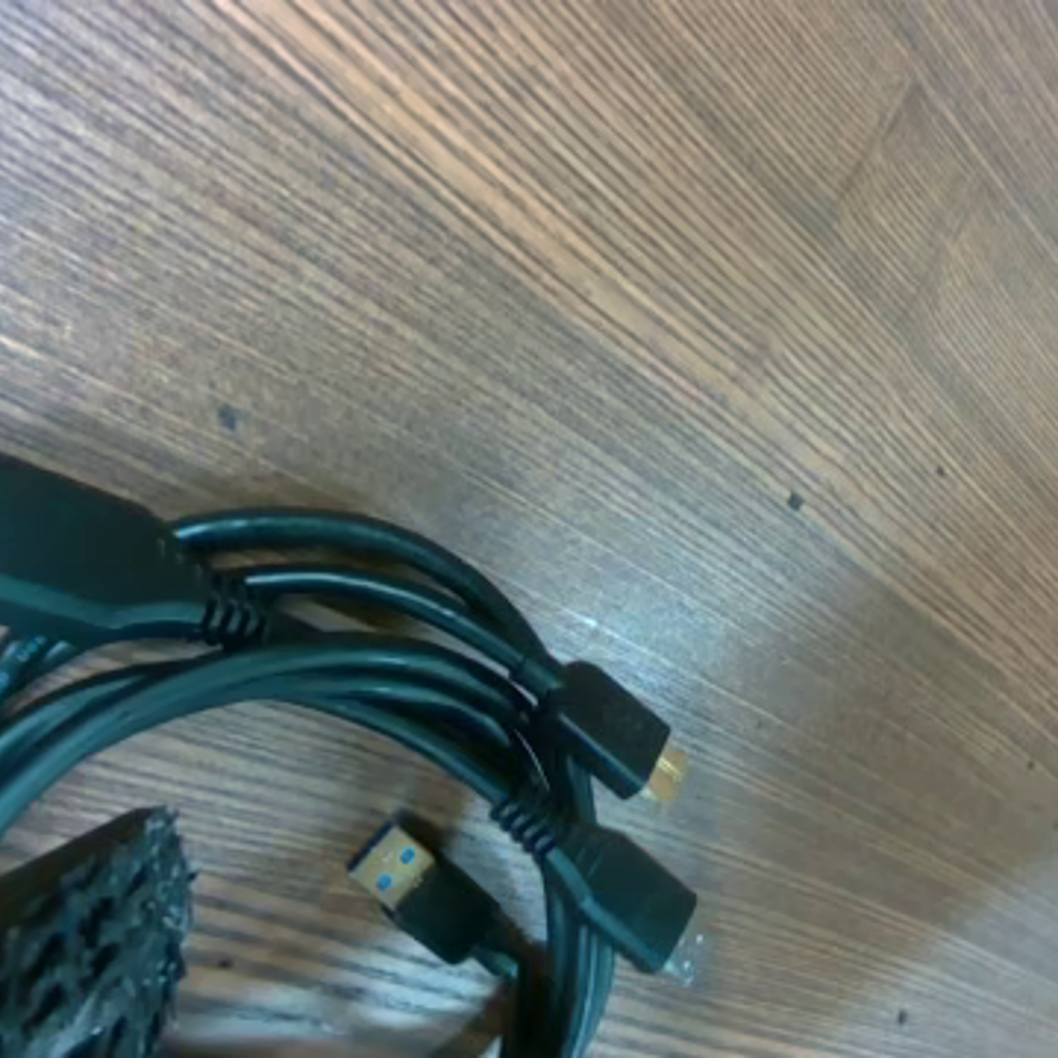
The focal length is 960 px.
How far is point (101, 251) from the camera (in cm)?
13.6
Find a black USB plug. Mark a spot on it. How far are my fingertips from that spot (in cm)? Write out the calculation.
Where the fingertips would meet: at (641, 869), depth ~ 9.5 cm
Black USB plug: at (51, 559), depth ~ 12.1 cm
Ahead = object depth - fingertip depth = 12.1 - 9.5 = 2.6 cm
Right of the fingertips ~ -7.6 cm
Down from the fingertips ~ -3.0 cm
Distance = sqrt(ahead**2 + right**2 + down**2) = sqrt(2.6**2 + (-7.6)**2 + (-3.0)**2) = 8.6 cm
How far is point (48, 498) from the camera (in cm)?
12.3
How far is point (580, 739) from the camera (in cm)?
16.6
